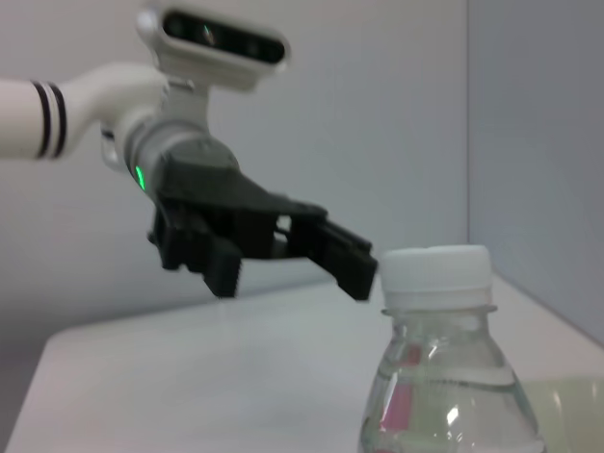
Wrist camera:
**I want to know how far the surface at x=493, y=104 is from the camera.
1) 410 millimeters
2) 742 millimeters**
2) 742 millimeters

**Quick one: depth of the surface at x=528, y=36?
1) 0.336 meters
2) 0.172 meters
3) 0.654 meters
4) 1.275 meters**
3) 0.654 meters

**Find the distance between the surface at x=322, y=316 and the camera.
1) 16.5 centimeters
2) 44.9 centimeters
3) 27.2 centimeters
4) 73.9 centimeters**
4) 73.9 centimeters

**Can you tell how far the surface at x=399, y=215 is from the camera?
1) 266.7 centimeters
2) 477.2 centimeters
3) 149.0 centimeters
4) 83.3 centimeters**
4) 83.3 centimeters

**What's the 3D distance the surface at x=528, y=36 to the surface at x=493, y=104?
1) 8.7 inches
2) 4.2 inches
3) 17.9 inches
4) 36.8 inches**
2) 4.2 inches

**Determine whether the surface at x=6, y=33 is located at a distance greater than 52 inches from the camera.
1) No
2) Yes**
1) No

